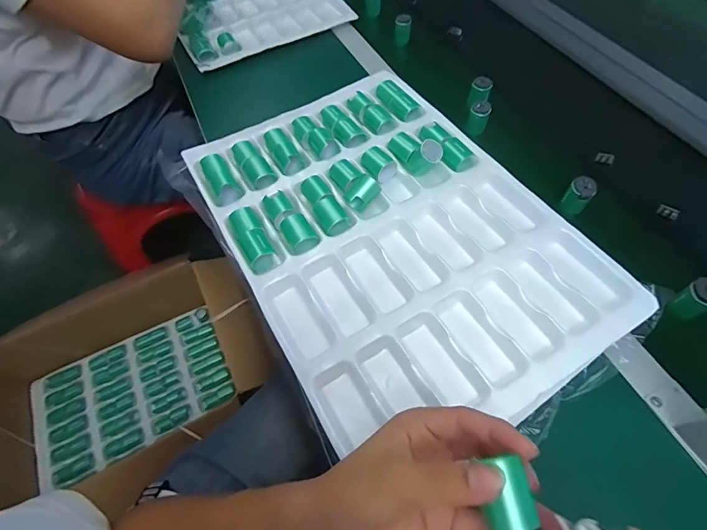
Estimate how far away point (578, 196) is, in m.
0.478
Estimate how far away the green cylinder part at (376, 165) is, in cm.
47.1
